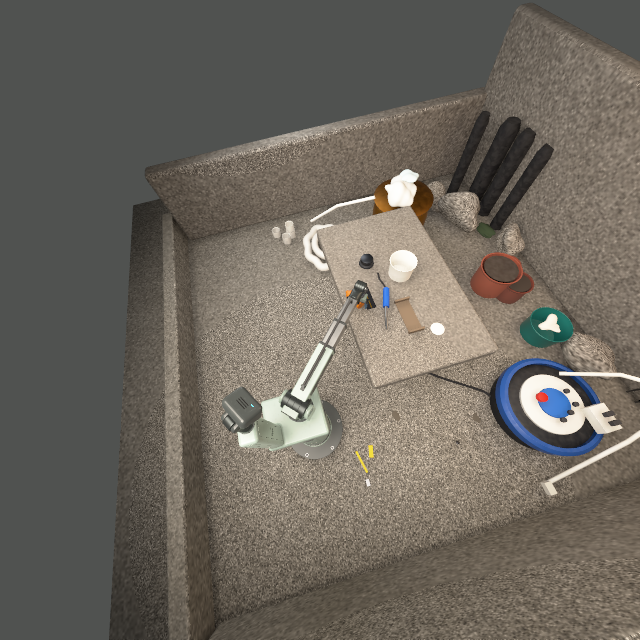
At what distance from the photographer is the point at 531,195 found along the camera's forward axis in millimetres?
2632

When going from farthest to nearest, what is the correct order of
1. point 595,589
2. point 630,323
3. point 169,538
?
point 630,323, point 169,538, point 595,589

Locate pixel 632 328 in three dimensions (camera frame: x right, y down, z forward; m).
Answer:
(2.460, 0.067, 2.120)

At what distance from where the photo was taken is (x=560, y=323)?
2.454 metres

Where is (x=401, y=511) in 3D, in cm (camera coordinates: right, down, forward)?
(61.4, 144.3, 202.9)

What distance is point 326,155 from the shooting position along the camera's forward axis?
2.890 m

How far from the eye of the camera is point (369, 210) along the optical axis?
3412 mm

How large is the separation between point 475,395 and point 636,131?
6.992 ft

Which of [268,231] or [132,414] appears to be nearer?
[132,414]

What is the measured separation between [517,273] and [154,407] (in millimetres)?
3611

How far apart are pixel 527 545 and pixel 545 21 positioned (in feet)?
12.410

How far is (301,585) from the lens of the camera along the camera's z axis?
188.4 cm

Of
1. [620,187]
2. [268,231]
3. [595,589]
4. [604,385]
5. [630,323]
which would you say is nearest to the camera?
[595,589]

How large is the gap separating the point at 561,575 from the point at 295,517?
1.571m

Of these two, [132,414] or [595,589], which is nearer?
[595,589]

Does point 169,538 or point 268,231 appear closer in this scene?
point 169,538

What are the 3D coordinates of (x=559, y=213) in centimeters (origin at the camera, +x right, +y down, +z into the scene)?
(215.3, -95.8, 242.1)

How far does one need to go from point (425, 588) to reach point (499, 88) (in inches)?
161.57

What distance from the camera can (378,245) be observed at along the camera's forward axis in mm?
2168

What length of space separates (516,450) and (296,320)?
7.176ft

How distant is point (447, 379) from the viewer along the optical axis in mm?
2409

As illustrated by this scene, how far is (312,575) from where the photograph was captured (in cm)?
190.3

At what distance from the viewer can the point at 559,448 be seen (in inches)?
75.00
